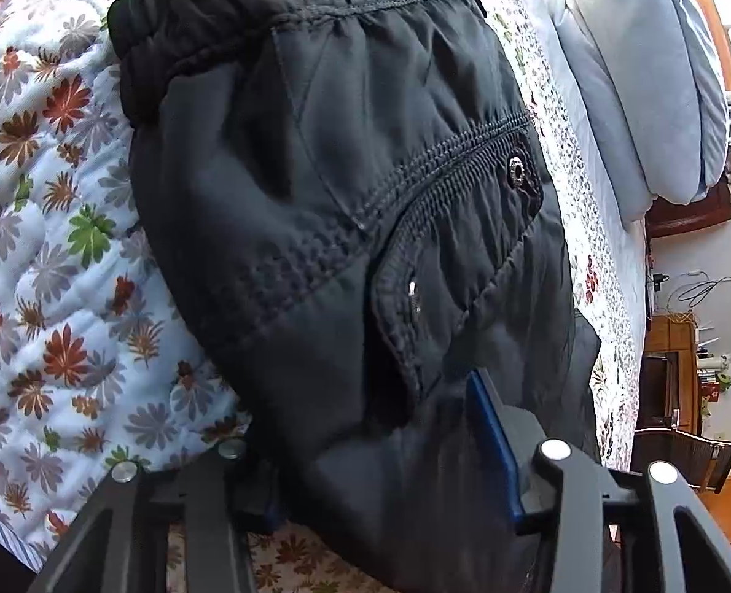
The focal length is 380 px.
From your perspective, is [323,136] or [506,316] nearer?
[323,136]

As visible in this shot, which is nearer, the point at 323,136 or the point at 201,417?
the point at 323,136

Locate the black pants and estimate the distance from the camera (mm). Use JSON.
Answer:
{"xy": [330, 179], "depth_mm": 62}

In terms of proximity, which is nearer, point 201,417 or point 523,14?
point 201,417

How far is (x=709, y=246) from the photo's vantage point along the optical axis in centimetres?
149.2

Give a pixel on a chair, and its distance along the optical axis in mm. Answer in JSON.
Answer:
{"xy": [680, 455], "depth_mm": 1020}

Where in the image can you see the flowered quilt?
[23, 253]

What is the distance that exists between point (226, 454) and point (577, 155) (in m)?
0.701

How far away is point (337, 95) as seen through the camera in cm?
6.0

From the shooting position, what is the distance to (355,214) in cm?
6.5

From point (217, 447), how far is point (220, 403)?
18 mm

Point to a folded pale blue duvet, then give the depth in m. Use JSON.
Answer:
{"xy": [637, 87], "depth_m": 0.583}

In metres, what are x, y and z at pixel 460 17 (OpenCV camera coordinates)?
(0.029, -0.091, 0.095)

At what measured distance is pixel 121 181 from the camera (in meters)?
0.075

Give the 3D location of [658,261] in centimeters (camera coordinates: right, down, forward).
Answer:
(170.8, -20.0, 171.4)

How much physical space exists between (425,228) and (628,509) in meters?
0.080

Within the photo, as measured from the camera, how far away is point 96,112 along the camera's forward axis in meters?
0.067

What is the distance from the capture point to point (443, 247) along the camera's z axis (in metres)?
0.093

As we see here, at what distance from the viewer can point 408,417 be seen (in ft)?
0.296

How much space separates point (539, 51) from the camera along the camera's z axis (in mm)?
477

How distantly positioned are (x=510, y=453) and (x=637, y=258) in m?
1.296
